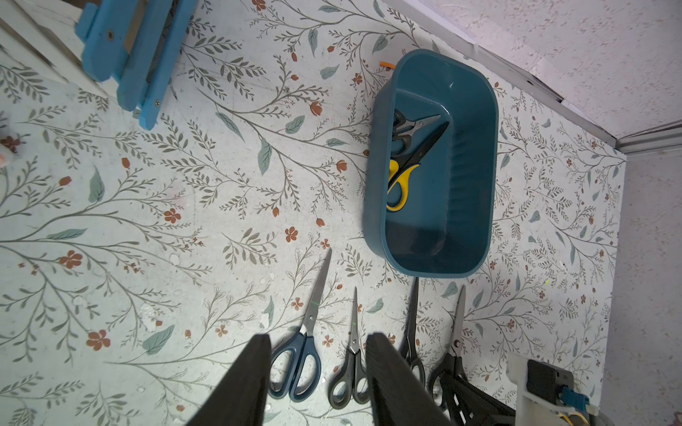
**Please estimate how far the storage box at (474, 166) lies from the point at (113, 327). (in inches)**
17.7 inches.

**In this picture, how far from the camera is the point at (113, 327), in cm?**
22.3 centimeters.

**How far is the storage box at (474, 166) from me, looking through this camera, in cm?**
33.4 centimeters.

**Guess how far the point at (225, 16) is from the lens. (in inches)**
10.0 inches.

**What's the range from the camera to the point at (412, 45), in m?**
0.326 meters.

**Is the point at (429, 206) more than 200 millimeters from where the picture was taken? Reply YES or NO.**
YES.

